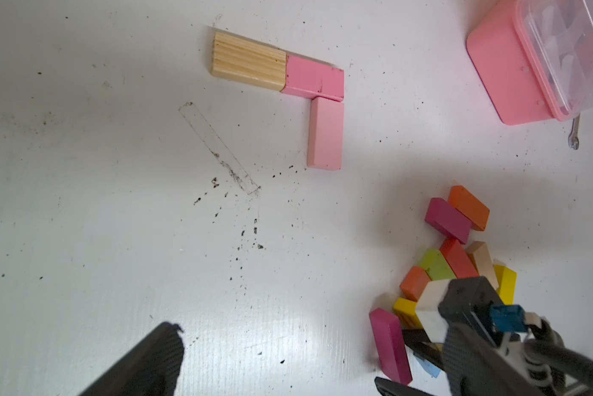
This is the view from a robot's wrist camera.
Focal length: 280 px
**Question:** Find: distance between gripper tips and the magenta block at pixel (445, 216). In cm, please. Format: JSON
**Answer:** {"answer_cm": 27.5}

**Question:** Calculate the tool-frame translation, excluding approach, that aligns the gripper with the pale pink block at pixel (326, 135). In cm, please. Format: JSON Count right and up as positive.
**Answer:** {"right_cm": 1.1, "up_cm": 0.1}

**Question:** which direction should the robot hand go, and how much, to face the plain wood block at pixel (249, 62) straight on
In cm, please. Format: JSON Use signs: + is right and up.
**Answer:** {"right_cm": -5.3, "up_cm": 6.0}

